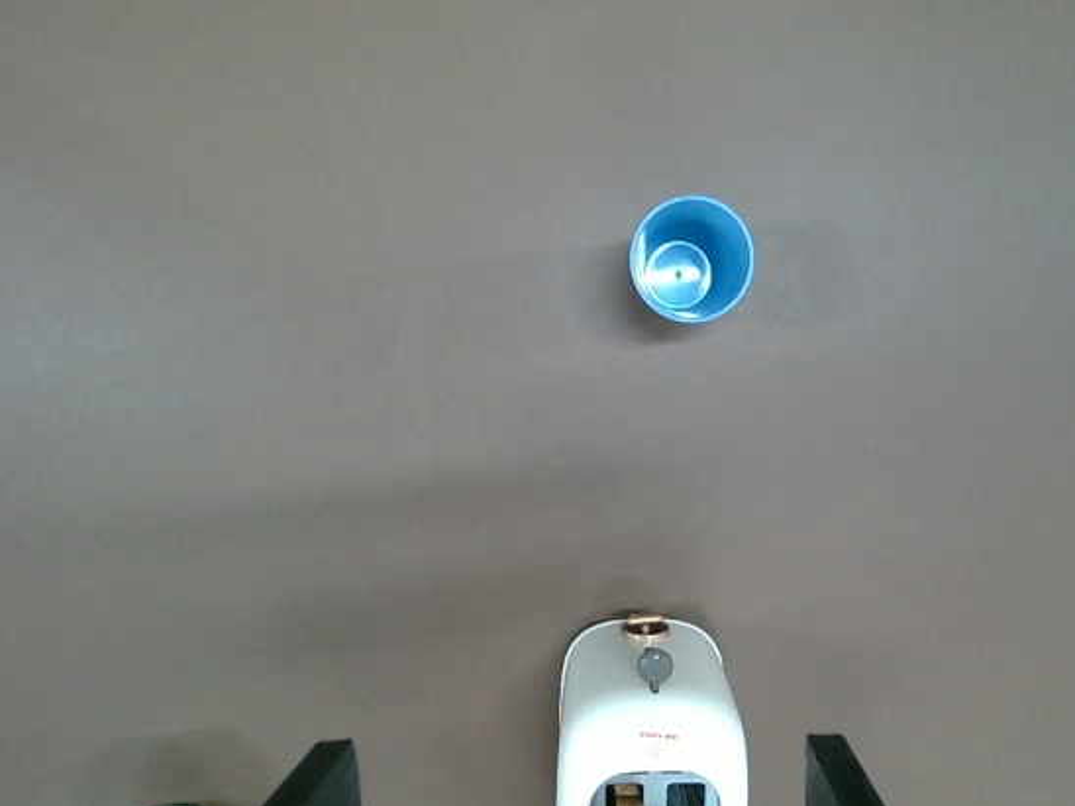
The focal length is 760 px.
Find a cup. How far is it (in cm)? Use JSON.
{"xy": [691, 255], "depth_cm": 59.2}
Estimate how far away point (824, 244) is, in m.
0.605
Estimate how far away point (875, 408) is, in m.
0.628
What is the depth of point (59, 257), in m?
0.592
